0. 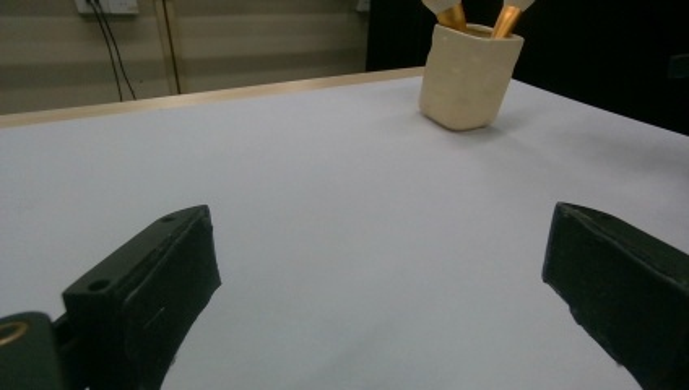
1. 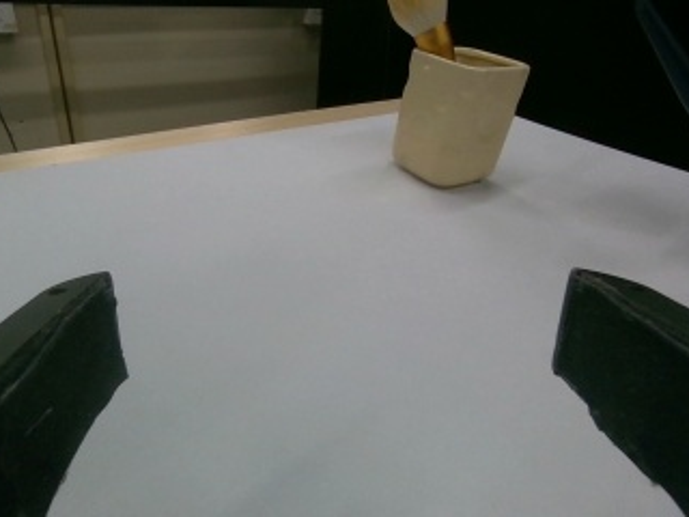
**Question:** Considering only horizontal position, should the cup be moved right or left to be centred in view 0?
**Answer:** Left

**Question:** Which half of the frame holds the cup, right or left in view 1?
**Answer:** Right

